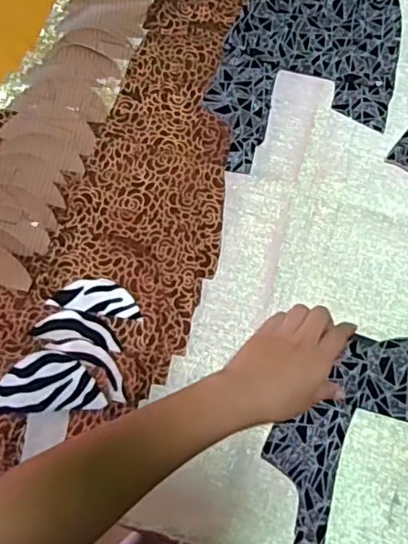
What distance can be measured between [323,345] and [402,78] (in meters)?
0.304

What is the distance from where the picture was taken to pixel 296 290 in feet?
1.839

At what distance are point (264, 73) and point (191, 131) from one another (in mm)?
103

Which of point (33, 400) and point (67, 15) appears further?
point (67, 15)

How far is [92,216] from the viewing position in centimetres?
58.7

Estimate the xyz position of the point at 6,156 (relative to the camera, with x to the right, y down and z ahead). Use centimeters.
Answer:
(-20.4, -12.4, 60.4)

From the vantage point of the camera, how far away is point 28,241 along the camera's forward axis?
1.920ft

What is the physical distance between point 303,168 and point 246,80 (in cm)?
11.6

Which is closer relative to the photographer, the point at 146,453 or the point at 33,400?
the point at 146,453

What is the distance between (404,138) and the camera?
1.848 ft

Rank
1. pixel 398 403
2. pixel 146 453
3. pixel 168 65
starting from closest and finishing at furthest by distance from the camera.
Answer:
pixel 146 453 → pixel 398 403 → pixel 168 65

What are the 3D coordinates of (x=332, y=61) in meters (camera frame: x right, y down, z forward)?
(0.140, -0.230, 0.592)

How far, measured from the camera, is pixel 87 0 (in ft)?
2.058

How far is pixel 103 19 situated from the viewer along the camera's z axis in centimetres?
62.5

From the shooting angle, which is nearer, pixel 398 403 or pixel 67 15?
pixel 398 403

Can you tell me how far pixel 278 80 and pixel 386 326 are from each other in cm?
27.9

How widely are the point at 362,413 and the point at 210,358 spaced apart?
14.5cm

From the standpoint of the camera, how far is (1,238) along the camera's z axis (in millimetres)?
579

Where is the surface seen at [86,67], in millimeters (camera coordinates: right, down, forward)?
(-130, -228, 619)

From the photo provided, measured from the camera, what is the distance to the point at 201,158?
23.20 inches

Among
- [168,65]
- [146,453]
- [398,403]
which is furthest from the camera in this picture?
[168,65]

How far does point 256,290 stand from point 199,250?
0.068 meters

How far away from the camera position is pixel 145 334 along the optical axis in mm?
560
